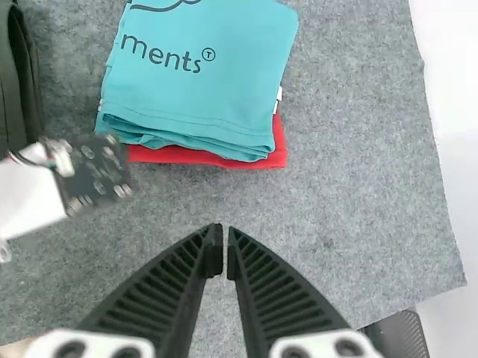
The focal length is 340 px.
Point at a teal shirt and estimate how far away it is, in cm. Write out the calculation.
Position in the image: (202, 67)
Edges: (107, 59), (279, 84)
Size in the image = √((279 − 107)² + (84 − 59)²) = 174 px
Real size ≈ 14.5 cm
Distance = focal length × real size ÷ size in the image = 340 × 14.5 ÷ 174 = 28.3 cm
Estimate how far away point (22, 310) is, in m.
0.258
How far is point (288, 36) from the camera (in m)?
0.309
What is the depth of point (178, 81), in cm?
27.6
